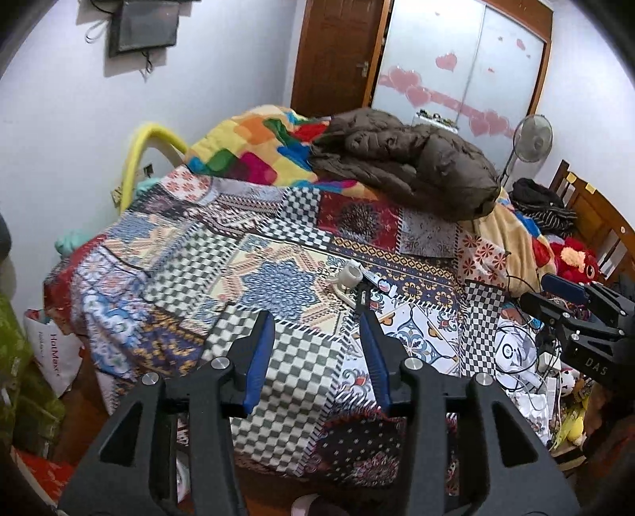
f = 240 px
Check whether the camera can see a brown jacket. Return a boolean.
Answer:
True
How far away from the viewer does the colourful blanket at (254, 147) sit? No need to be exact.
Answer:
Approximately 70 cm.
